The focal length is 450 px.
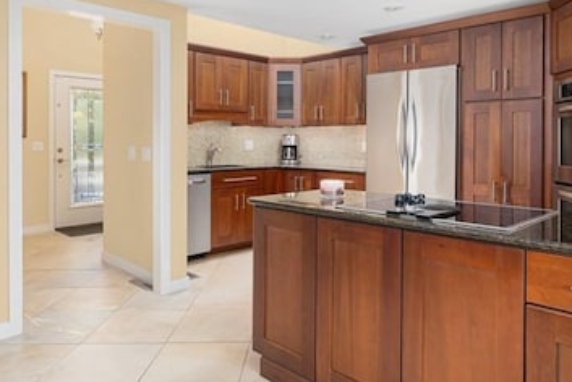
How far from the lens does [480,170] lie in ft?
12.1

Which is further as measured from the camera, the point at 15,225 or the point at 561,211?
the point at 15,225

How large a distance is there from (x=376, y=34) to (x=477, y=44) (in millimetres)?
1042

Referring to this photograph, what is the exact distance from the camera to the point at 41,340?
3.05 m

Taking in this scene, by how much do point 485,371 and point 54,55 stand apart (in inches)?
251

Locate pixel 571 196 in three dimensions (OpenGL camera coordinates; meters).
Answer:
(1.95, -0.04, -2.94)

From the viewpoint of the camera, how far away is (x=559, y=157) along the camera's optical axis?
315 centimetres

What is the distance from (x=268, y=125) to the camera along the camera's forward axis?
549cm

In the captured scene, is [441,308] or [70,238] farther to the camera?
[70,238]

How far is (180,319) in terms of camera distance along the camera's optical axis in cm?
331

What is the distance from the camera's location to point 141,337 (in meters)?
3.05

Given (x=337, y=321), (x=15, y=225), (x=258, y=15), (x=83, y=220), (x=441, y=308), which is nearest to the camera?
(x=441, y=308)

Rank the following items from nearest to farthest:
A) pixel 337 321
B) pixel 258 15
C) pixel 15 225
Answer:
pixel 337 321, pixel 15 225, pixel 258 15

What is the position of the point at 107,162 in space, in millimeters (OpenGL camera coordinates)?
(-1689, 295, -4555)

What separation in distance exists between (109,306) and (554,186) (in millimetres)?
3422

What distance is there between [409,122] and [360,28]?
1.01 meters

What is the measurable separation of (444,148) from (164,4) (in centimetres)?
261

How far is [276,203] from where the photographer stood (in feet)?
7.44

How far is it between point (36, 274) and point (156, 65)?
225 centimetres

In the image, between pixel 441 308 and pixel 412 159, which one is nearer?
pixel 441 308

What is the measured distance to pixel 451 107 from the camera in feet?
12.5

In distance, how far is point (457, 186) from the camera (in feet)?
12.6

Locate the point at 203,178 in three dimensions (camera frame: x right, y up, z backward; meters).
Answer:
(-0.81, 0.14, -4.72)
